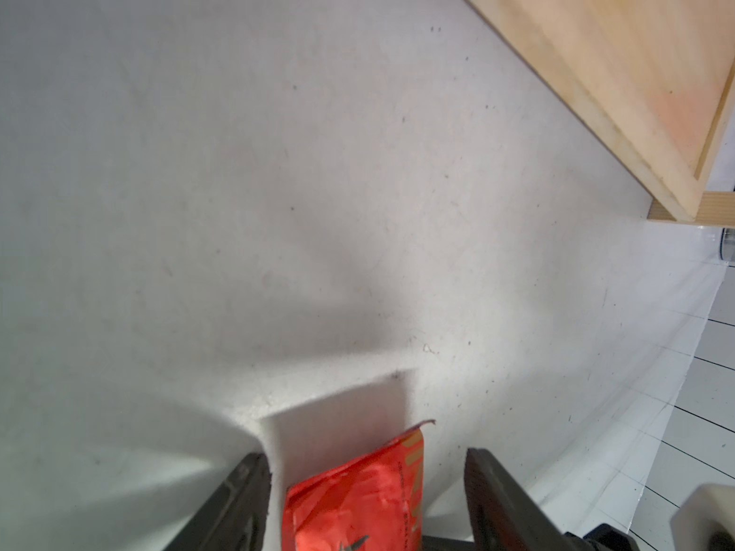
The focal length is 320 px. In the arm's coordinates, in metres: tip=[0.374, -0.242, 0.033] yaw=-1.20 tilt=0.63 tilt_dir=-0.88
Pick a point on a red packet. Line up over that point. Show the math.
Red packet: at (353, 511)
Where the gripper would land: (329, 429)
Offset right in the picture ~ 0.001 m
Offset up in the picture ~ -0.022 m
Picture right, in the arm's axes = (cos(yaw), sin(yaw)) = (cos(-1.20), sin(-1.20)) = (0.362, -0.932)
Picture up, in the arm's axes = (-sin(yaw), cos(yaw)) = (0.932, 0.362)
Move = offset right * picture right + offset up * picture up = 0.001 * (0.362, -0.932) + (-0.022) * (0.932, 0.362) = (-0.020, -0.009) m
New position = tip + move = (0.374, -0.242) + (-0.020, -0.009) = (0.354, -0.251) m
Distance to move = sqrt((-0.020)**2 + (-0.009)**2) = 0.022 m
Already lined up (within 0.02 m)? 0.022 >= 0.02, so no
